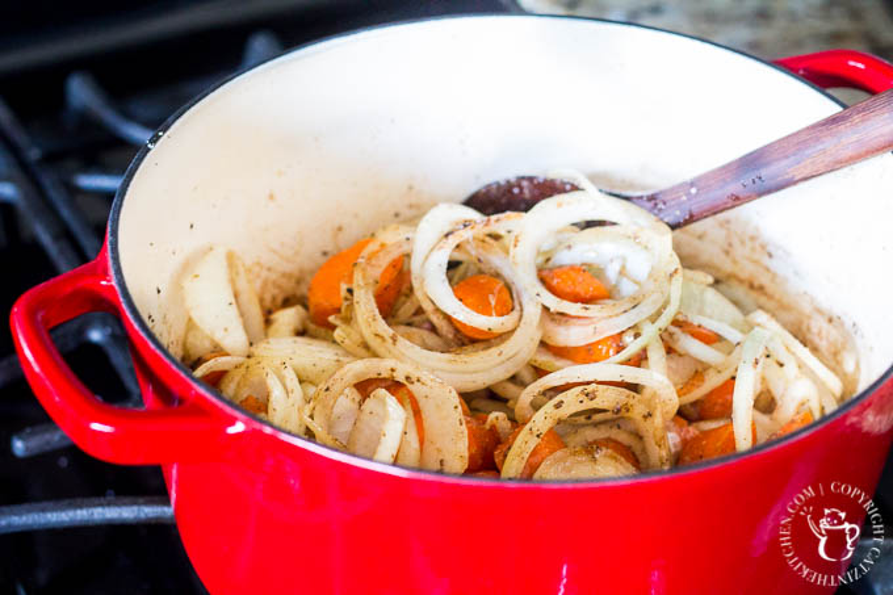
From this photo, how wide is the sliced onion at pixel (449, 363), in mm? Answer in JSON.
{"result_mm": 65}

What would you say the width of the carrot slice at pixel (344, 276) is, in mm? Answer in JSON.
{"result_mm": 30}

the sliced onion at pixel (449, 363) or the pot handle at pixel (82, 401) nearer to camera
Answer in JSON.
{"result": "pot handle"}

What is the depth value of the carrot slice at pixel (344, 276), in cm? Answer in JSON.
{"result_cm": 54.9}

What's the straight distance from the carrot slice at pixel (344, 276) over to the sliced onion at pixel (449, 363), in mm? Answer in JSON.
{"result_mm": 77}

